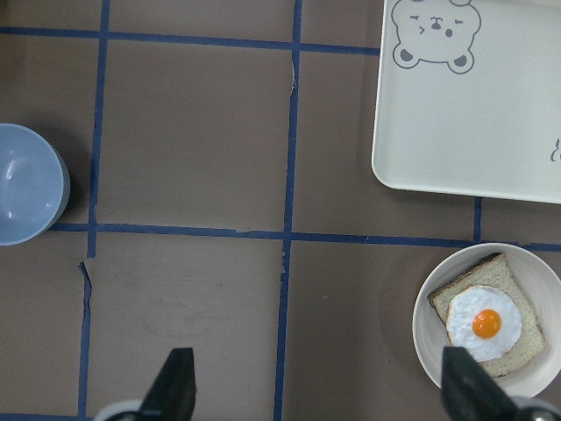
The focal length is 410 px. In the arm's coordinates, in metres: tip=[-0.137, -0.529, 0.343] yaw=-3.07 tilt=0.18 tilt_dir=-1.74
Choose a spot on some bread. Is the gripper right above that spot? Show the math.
Bread: pixel (492, 272)
Spot straight below the gripper: (284, 274)
Offset right in the image ~ 0.252 m
Offset up in the image ~ -0.002 m
Image right, in the arm's axes = (cos(yaw), sin(yaw)) = (cos(-3.07), sin(-3.07)) = (-0.997, -0.072)
Image up, in the arm's axes = (-sin(yaw), cos(yaw)) = (0.072, -0.997)
Move = offset right * image right + offset up * image up = 0.252 * (-0.997, -0.072) + (-0.002) * (0.072, -0.997) = (-0.251, -0.016) m
New position = tip + move = (-0.137, -0.529) + (-0.251, -0.016) = (-0.388, -0.545) m
Distance to move = sqrt((-0.251)**2 + (-0.016)**2) = 0.252 m
Lined up (within 0.02 m)? 0.252 >= 0.02, so no
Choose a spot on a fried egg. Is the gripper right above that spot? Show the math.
Fried egg: pixel (484, 322)
Spot straight below the gripper: (284, 274)
Offset right in the image ~ 0.233 m
Offset up in the image ~ -0.059 m
Image right, in the arm's axes = (cos(yaw), sin(yaw)) = (cos(-3.07), sin(-3.07)) = (-0.997, -0.072)
Image up, in the arm's axes = (-sin(yaw), cos(yaw)) = (0.072, -0.997)
Move = offset right * image right + offset up * image up = 0.233 * (-0.997, -0.072) + (-0.059) * (0.072, -0.997) = (-0.237, 0.042) m
New position = tip + move = (-0.137, -0.529) + (-0.237, 0.042) = (-0.374, -0.487) m
Distance to move = sqrt((-0.237)**2 + 0.042**2) = 0.241 m
Lined up (within 0.02 m)? 0.241 >= 0.02, so no
